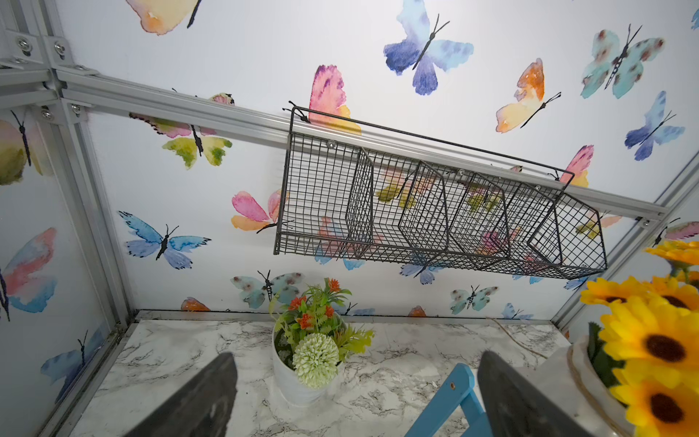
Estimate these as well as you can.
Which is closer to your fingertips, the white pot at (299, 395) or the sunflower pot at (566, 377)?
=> sunflower pot
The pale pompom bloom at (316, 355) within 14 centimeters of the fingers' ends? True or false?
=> false
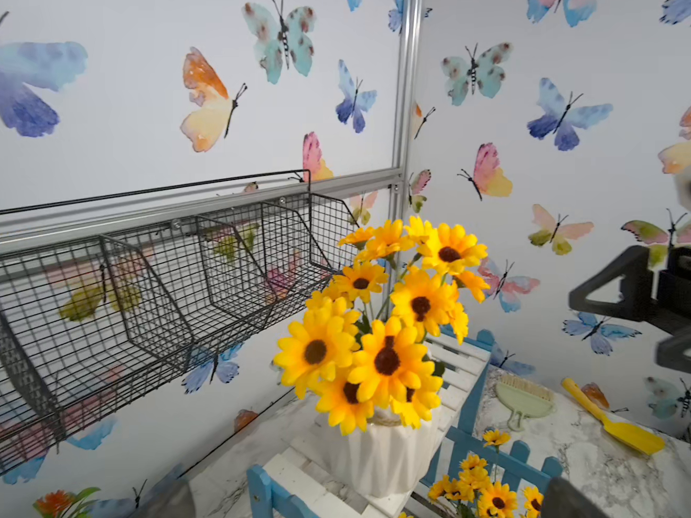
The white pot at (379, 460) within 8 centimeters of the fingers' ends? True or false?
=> false
